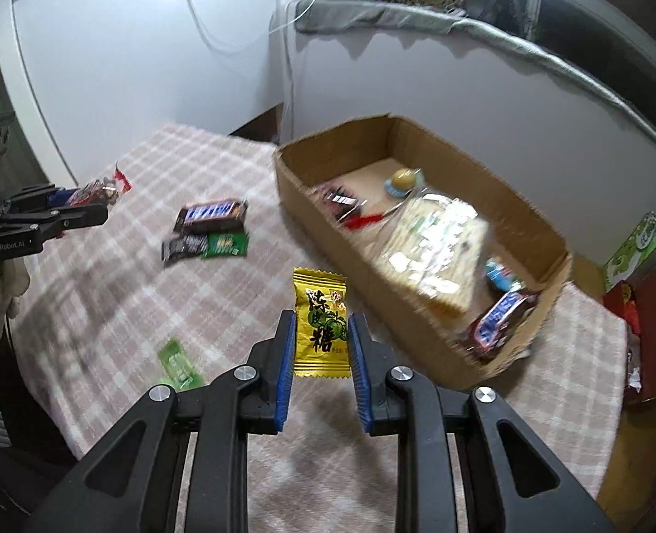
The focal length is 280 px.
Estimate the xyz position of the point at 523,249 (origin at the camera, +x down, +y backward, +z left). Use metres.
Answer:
(-0.014, -0.231, -0.197)

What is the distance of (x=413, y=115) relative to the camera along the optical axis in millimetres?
589

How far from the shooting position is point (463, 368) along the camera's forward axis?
14.2cm

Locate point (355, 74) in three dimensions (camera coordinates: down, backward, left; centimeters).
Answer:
(-47.7, -57.8, -7.3)

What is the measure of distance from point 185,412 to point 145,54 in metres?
0.571

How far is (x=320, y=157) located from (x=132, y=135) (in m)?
0.403

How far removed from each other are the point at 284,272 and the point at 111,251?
209mm

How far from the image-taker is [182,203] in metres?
0.294

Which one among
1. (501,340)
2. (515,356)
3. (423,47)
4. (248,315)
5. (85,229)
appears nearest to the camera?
(515,356)

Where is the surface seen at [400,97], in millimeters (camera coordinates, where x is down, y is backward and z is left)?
(-403, -568, -180)

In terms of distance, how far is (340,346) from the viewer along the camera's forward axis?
11.9 centimetres

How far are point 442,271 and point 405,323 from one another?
0.170 ft

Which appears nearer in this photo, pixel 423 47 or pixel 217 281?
pixel 217 281

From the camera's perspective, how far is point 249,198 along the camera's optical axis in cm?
29.8

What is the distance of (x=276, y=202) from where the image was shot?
295 millimetres

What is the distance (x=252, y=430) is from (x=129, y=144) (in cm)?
55.1

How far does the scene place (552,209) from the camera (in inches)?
21.22

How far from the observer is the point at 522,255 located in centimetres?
23.5

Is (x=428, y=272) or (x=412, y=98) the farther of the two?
(x=412, y=98)

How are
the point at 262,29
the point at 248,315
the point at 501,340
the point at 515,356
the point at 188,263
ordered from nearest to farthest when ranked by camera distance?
the point at 515,356
the point at 501,340
the point at 248,315
the point at 188,263
the point at 262,29

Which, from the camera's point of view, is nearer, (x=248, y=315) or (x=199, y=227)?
(x=248, y=315)

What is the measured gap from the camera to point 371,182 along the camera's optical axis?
0.305 m

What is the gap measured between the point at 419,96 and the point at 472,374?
0.626 m
